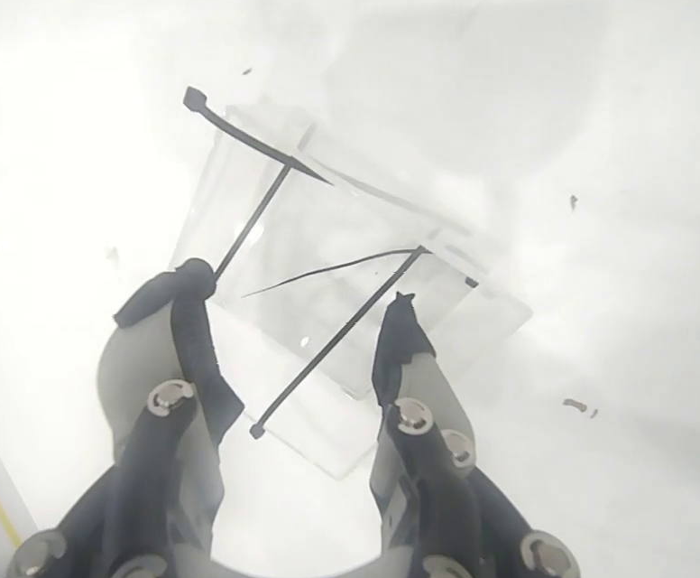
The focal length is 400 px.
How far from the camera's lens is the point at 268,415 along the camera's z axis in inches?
7.94

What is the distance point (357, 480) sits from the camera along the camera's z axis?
20.5cm

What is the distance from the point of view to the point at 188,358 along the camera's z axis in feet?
0.32

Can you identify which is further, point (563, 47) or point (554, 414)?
point (554, 414)

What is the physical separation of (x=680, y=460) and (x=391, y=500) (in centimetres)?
13.5

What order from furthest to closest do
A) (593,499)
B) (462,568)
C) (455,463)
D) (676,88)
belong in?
(593,499) → (676,88) → (455,463) → (462,568)

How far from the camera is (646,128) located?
0.12 m

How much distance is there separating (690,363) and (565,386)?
3.6cm

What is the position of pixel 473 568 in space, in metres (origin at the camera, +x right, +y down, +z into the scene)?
(0.020, 0.046, 0.066)

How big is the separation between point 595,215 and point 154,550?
0.473ft

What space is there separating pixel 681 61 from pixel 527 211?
47 mm

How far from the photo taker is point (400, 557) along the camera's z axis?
66 mm

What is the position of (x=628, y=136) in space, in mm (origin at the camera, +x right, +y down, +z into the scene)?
(75, -40, 126)

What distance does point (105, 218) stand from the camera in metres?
0.18

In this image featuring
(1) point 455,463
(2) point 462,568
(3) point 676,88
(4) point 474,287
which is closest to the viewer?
(2) point 462,568

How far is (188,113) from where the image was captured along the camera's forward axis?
0.15m

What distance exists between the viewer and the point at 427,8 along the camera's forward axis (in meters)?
0.12

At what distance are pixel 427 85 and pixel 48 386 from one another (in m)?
0.28

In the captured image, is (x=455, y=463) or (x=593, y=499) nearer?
(x=455, y=463)

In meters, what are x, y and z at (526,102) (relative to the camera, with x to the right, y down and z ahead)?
(0.049, -0.052, 0.127)

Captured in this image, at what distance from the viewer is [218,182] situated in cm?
15.7

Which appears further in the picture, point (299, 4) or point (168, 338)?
point (299, 4)

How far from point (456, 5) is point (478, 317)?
0.10m
